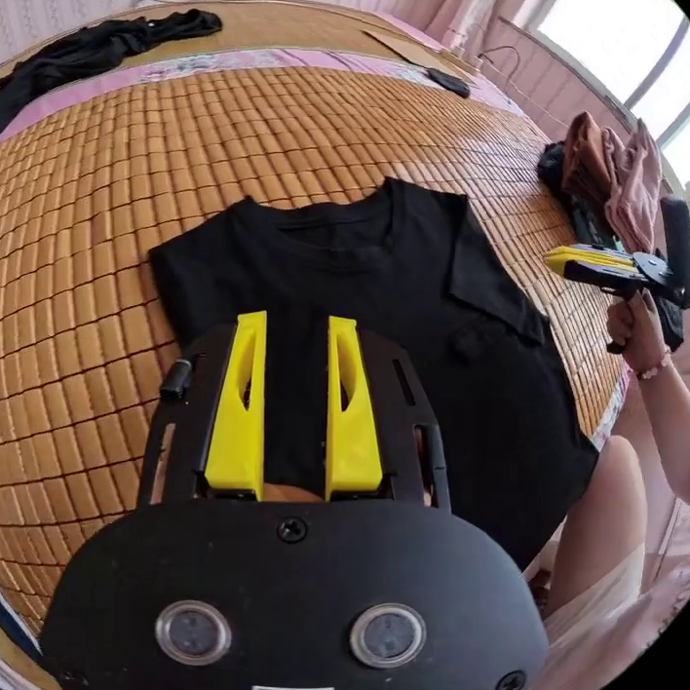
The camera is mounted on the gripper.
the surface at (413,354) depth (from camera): 0.305 metres
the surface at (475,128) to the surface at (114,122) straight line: 0.861 metres
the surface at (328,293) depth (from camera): 0.287 metres
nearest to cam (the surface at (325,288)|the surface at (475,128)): the surface at (325,288)
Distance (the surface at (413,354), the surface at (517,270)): 0.295 metres
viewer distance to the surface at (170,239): 0.237 metres
